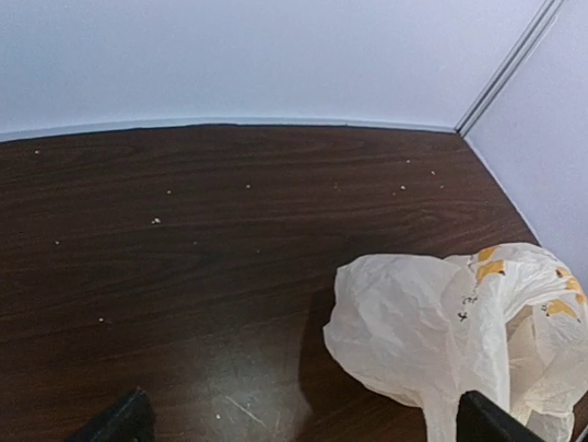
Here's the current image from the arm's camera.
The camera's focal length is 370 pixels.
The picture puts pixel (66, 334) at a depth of 0.310 meters.
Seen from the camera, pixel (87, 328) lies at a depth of 0.322 meters.
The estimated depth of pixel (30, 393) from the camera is 0.261 meters.
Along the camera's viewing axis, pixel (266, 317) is 0.398 meters out.
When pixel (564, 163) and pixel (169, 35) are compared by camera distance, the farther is pixel (564, 163).
